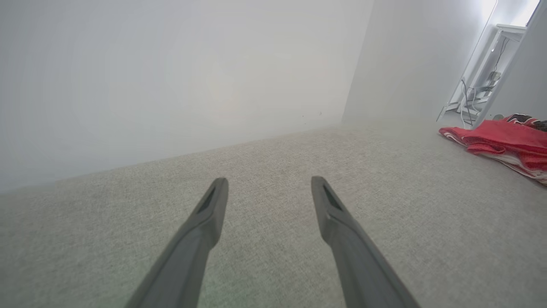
From where the picture was taken, the point at (333,171) is about eight inches away.
The point at (343,32) appears at a camera distance of twenty inches.
Of the two, the point at (430,192) and the point at (137,235), the farther is the point at (430,192).
Depth-wise, of the point at (212,57) and the point at (397,216), the nearer is the point at (397,216).
From where the picture was taken, the point at (245,233) is about six inches away.
Taking depth into account, the point at (212,57) and the point at (397,216) are fourteen inches apart.
